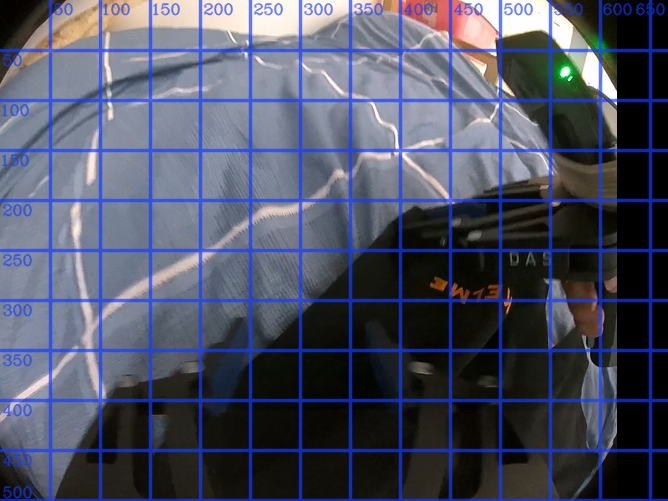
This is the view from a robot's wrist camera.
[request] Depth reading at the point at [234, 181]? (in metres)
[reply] 0.153
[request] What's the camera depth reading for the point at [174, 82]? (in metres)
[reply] 0.247
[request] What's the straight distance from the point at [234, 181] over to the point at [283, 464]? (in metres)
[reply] 0.168
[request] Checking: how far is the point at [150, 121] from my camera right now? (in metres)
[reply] 0.184
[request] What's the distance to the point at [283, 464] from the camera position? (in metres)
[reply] 0.074
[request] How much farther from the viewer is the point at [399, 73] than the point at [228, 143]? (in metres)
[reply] 0.180
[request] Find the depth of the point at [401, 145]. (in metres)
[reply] 0.217
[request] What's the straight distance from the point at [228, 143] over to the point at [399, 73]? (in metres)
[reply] 0.427
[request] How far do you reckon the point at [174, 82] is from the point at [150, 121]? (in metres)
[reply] 0.147
